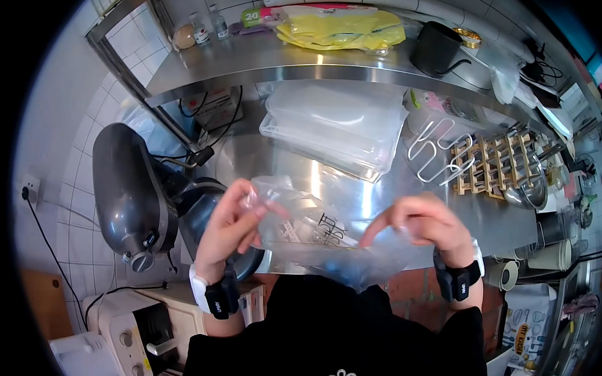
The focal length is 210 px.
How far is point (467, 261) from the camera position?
19.8 cm

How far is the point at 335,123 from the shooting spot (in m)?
0.500

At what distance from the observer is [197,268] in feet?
0.778

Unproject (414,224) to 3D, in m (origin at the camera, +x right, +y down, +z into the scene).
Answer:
(0.106, 0.033, 0.169)

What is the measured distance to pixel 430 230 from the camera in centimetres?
16.1

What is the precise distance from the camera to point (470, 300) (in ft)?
0.661

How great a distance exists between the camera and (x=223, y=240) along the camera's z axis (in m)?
0.222

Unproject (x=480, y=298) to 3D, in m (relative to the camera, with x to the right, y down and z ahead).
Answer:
(0.296, 0.183, 0.204)

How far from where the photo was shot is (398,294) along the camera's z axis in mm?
1127

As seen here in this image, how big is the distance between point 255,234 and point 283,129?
34.1 centimetres

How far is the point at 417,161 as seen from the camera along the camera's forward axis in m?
0.585

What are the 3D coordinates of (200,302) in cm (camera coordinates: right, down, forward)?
(-15.4, 16.4, 24.2)

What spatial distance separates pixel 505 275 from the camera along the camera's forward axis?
25.37 inches
